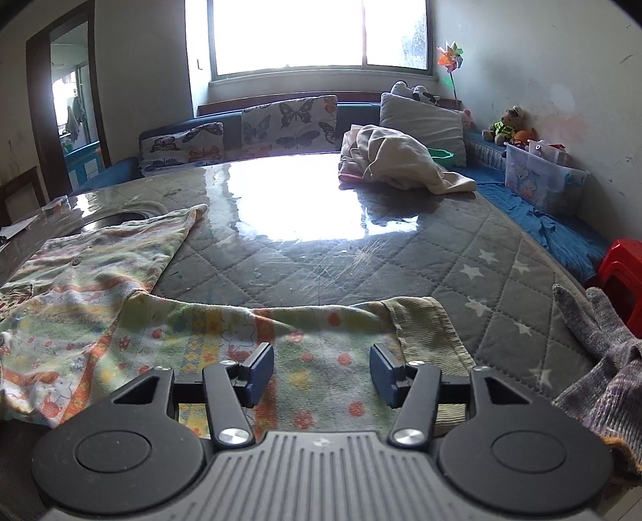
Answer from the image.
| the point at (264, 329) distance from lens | 19 centimeters |
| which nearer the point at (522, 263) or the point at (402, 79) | the point at (522, 263) |
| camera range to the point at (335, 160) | 56 centimeters |
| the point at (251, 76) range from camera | 212 centimeters |
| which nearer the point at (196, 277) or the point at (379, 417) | the point at (379, 417) |
